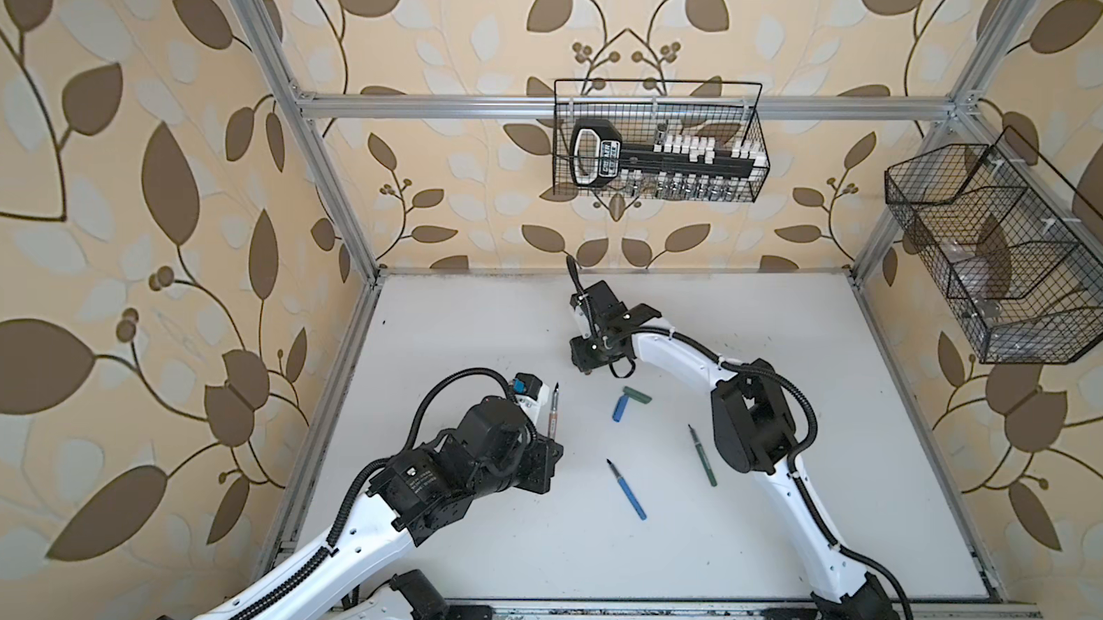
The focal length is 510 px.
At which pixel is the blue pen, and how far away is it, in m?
(628, 491), 0.885 m
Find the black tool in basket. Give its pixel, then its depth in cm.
(599, 154), 84.6 cm
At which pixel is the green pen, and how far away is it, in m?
(714, 482), 0.899 m
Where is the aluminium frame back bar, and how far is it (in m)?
(307, 106), 0.930 m
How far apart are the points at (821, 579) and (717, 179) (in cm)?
61.8
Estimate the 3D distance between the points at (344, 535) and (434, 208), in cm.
80.1
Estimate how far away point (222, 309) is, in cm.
78.0
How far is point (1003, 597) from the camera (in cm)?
82.7
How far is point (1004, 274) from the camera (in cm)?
80.0
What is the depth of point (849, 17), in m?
0.833
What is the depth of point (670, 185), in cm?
88.9
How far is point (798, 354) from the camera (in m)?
1.082
